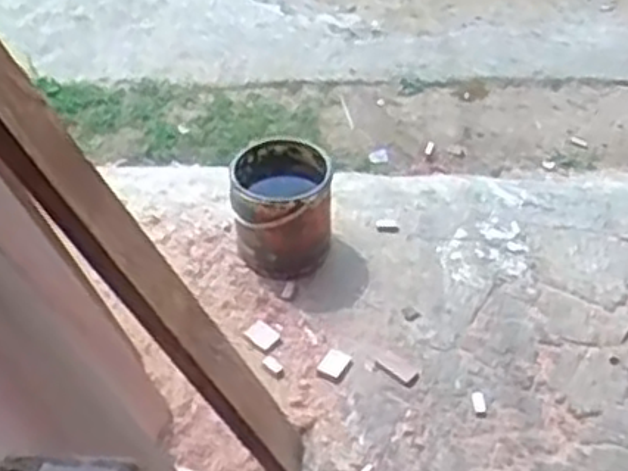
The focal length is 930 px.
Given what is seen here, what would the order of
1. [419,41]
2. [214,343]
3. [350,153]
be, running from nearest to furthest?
[214,343] → [350,153] → [419,41]

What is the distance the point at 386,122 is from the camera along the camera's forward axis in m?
2.124

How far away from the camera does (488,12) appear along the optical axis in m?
2.605

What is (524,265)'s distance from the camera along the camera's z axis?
66.19 inches

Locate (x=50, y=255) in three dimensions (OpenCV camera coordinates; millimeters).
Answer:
(-335, 24, 1221)

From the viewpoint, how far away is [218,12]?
8.132 feet

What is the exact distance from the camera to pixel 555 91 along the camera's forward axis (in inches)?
86.60

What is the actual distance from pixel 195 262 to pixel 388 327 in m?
0.373

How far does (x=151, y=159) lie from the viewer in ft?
6.632

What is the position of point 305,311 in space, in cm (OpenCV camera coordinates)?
(-1.3, 13.0, 162.2)

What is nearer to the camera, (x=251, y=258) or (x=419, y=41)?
(x=251, y=258)

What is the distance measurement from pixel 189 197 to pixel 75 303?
59.2cm

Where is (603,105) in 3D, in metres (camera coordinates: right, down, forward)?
(0.702, -0.315, 2.183)

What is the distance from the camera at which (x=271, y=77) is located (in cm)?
228.2

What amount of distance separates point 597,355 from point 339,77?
101.5cm

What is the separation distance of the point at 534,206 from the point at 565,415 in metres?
0.473

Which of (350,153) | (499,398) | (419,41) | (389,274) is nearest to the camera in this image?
(499,398)

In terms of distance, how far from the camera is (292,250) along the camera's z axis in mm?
1656

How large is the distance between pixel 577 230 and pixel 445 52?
792mm

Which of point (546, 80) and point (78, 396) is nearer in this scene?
point (78, 396)

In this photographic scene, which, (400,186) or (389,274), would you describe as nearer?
(389,274)

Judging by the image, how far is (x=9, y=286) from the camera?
1107mm

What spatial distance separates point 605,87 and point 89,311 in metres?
1.464
